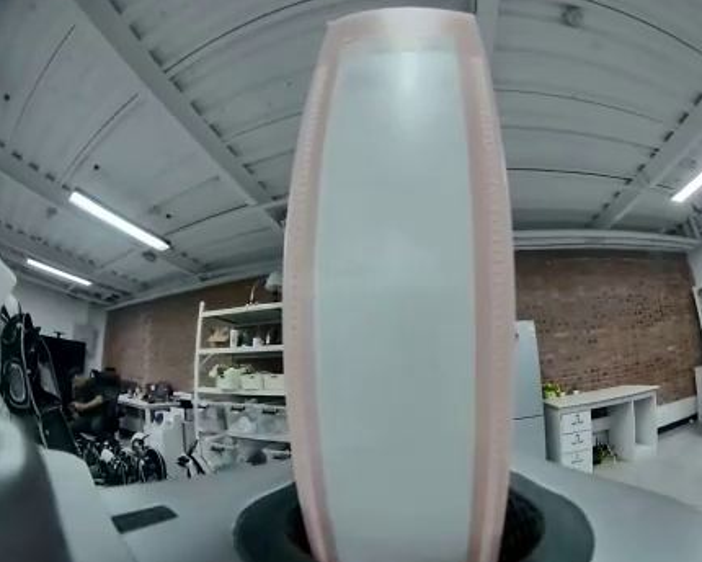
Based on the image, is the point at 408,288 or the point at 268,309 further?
the point at 268,309

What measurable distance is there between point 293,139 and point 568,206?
302.0 cm

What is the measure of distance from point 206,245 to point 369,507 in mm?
4207

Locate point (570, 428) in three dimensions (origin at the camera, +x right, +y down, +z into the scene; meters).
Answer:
(1.840, 1.250, 1.318)

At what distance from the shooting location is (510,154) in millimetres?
1824

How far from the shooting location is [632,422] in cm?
108.2

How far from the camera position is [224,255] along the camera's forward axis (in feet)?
12.825

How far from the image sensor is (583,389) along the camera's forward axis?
1.757m

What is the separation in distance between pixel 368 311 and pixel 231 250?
4166mm

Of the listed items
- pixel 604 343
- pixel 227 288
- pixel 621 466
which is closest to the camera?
pixel 621 466

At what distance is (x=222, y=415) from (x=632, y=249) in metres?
5.466

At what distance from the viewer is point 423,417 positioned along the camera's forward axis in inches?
1.78

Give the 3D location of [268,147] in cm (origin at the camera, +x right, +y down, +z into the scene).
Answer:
(-73.8, -113.9, 209.0)

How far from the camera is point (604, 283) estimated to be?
2.062 meters

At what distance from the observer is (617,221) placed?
2.059m

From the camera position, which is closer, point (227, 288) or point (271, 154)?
point (271, 154)

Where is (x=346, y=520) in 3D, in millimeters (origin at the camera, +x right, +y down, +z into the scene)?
(-5, 59, 46)

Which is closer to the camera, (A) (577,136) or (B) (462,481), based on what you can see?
(B) (462,481)

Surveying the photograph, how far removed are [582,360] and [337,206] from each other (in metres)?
3.250

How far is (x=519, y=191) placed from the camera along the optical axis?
2.195m

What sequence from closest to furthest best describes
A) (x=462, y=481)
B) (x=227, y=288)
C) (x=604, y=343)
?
(x=462, y=481) → (x=604, y=343) → (x=227, y=288)

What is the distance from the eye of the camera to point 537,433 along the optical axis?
1.400 m

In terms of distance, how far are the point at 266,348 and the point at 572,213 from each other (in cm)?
387.1
